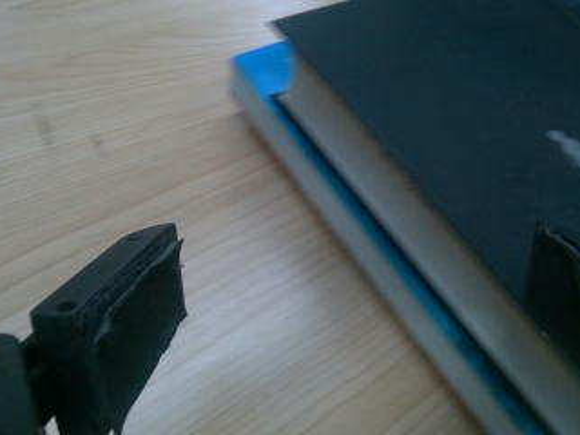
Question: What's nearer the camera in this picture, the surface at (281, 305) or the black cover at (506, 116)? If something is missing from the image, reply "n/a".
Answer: black cover at (506, 116)

